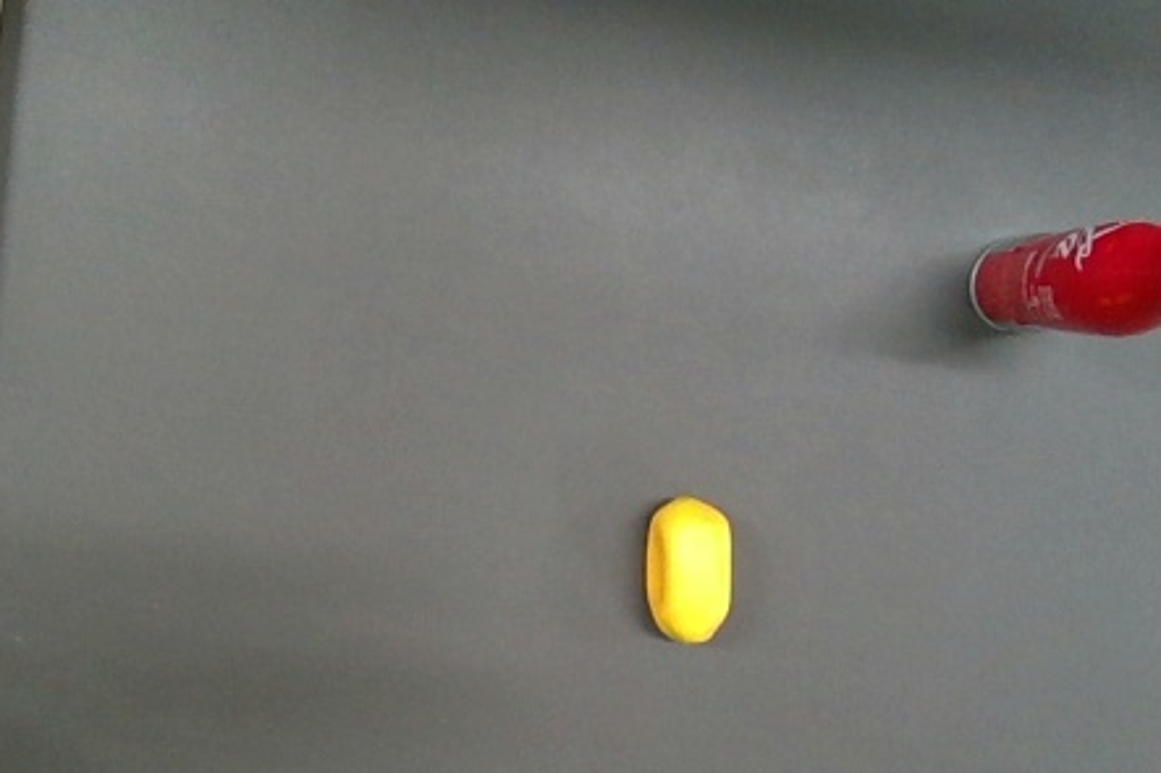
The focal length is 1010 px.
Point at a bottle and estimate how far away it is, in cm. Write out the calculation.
Pixel: (1117, 276)
Endpoints: (1124, 224), (1124, 334)
Span in pixels = 334 − 224 = 110 px
True span ≈ 4.8 cm
Depth = focal length × true span / span in pixels = 1010 × 4.8 / 110 = 44.1 cm
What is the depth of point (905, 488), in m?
0.58
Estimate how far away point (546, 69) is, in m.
0.54
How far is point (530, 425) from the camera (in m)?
0.58
